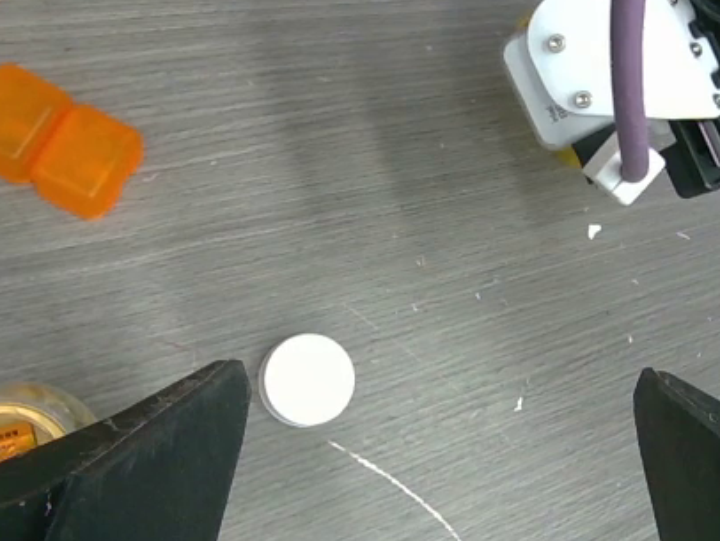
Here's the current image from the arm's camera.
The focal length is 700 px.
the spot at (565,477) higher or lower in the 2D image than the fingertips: lower
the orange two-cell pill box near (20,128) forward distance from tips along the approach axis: 13 cm
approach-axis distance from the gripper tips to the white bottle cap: 8 cm
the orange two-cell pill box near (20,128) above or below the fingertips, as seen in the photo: above
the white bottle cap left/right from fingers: 6 cm left
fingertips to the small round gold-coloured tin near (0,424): 13 cm
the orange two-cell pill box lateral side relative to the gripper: left
